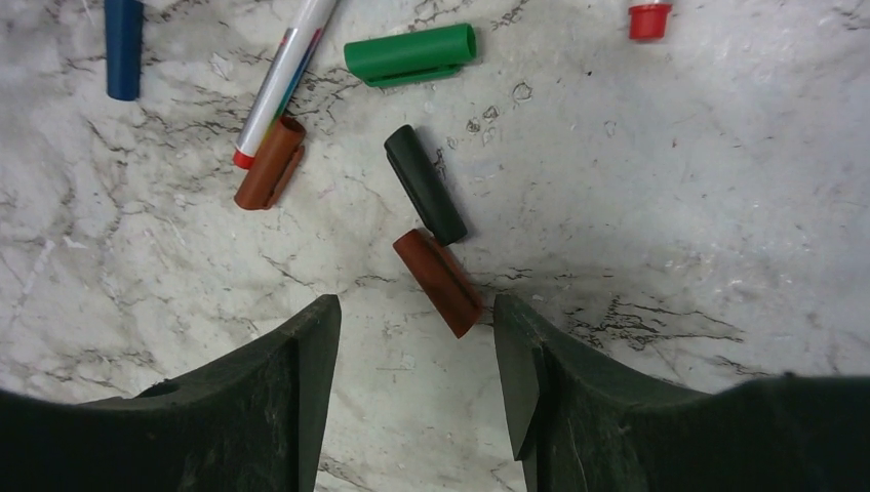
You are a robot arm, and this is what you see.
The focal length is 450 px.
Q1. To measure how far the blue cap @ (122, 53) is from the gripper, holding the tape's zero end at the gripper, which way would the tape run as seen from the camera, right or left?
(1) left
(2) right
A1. (1)

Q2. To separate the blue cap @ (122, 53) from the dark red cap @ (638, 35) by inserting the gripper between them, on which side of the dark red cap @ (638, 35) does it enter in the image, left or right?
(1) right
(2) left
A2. (2)

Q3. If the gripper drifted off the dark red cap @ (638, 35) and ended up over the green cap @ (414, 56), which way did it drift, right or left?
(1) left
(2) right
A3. (1)

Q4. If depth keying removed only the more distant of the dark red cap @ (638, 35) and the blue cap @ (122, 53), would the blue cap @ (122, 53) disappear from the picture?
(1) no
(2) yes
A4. (2)

